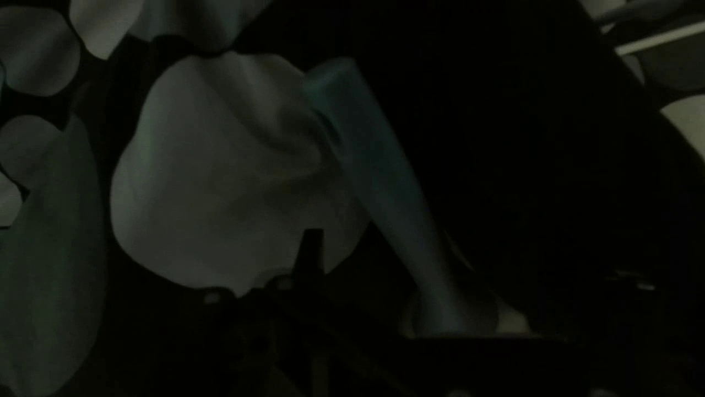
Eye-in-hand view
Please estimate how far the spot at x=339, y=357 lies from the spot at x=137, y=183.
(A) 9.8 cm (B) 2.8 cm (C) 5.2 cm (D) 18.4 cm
(A) 9.8 cm
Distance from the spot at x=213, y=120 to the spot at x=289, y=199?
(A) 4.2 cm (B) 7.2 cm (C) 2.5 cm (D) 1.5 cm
(A) 4.2 cm
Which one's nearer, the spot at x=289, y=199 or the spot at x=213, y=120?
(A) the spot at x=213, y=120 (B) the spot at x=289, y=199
(A) the spot at x=213, y=120
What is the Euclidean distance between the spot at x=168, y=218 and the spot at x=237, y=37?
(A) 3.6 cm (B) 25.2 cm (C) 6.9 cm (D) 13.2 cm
(C) 6.9 cm
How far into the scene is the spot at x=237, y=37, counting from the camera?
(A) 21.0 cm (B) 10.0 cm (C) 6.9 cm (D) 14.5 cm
(D) 14.5 cm
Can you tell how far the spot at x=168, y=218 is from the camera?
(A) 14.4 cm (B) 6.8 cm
(A) 14.4 cm
